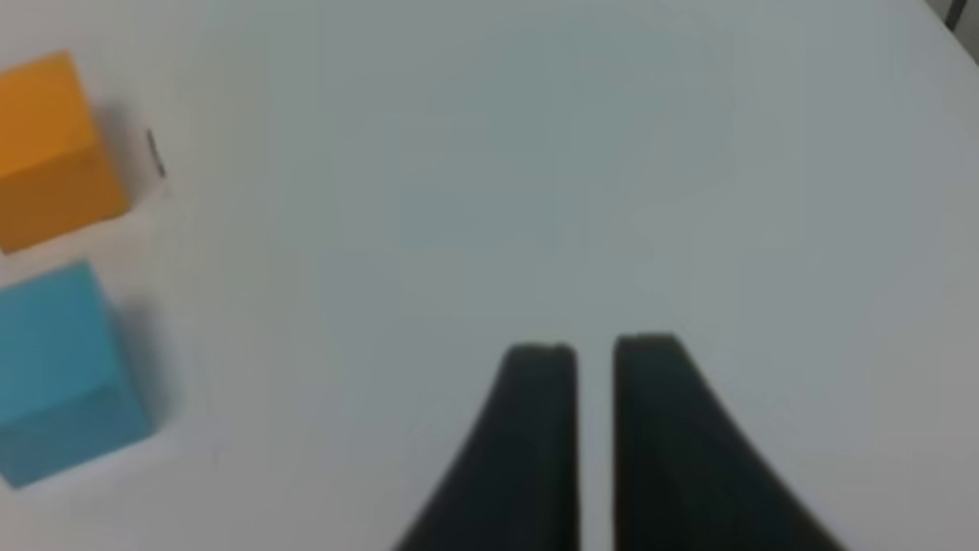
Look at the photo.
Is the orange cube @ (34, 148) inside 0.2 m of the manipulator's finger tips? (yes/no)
no
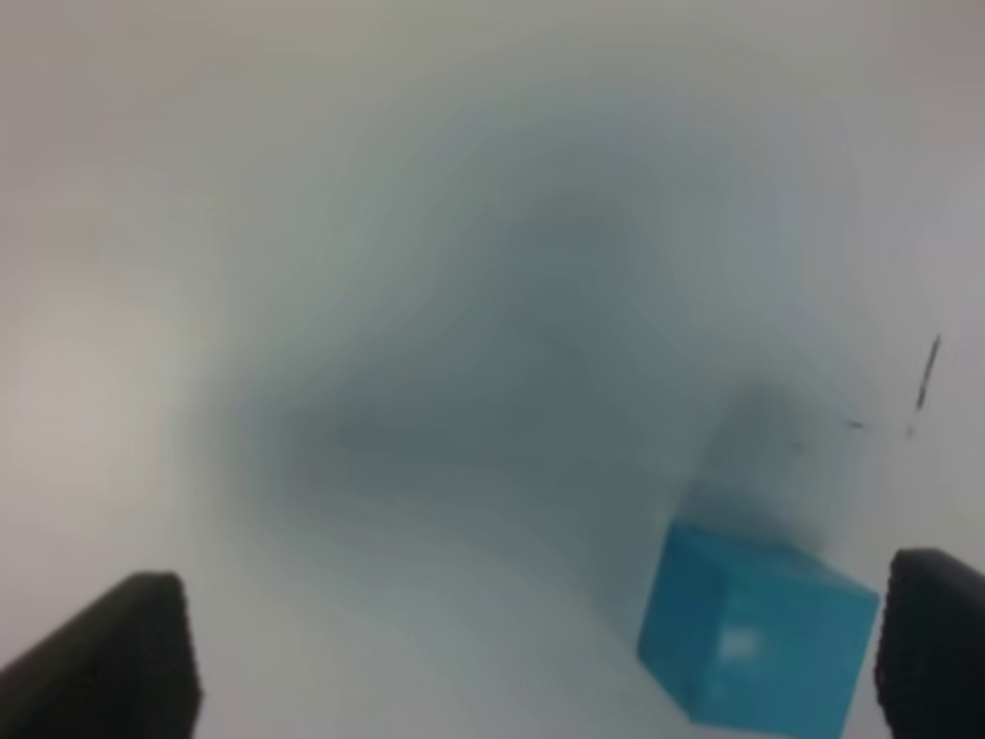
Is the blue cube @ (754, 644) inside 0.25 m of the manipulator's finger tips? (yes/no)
yes
